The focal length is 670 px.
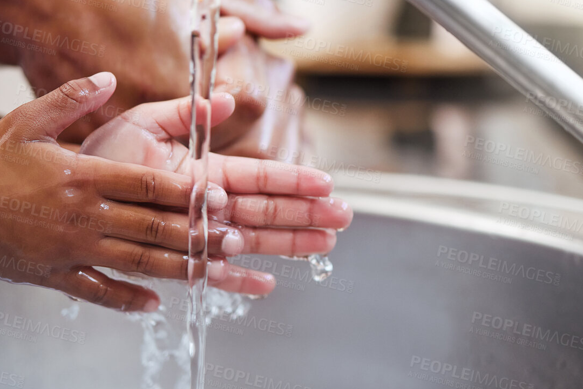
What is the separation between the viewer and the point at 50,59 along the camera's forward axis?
0.49 m

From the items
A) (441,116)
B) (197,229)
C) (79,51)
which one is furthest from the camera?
(441,116)

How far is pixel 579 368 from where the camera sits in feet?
1.57

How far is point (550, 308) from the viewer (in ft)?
1.65

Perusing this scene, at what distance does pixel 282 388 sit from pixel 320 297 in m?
0.09

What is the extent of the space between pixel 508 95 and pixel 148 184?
2.06 meters

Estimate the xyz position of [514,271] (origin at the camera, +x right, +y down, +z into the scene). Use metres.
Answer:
(0.17, 0.06, 0.52)

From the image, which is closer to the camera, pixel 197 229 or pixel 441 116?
pixel 197 229

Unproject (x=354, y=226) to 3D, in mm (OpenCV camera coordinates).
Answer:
(53, 27, 574)

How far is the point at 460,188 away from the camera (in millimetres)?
616

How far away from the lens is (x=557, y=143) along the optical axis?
4.98 feet

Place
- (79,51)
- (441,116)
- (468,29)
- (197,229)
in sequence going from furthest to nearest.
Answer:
(441,116)
(79,51)
(197,229)
(468,29)

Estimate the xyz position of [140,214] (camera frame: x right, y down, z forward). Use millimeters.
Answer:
(-88, 12, 388)

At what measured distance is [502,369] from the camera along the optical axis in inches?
20.3

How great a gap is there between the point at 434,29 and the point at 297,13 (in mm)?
466

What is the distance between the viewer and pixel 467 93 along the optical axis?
2.32 metres

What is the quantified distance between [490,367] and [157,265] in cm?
28

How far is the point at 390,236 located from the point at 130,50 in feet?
0.85

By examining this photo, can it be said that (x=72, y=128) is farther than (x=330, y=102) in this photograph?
No

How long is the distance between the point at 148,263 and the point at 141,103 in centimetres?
13

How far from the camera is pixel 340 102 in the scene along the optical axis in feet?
7.21

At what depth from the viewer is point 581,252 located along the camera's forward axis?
1.60ft

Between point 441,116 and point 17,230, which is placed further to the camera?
point 441,116
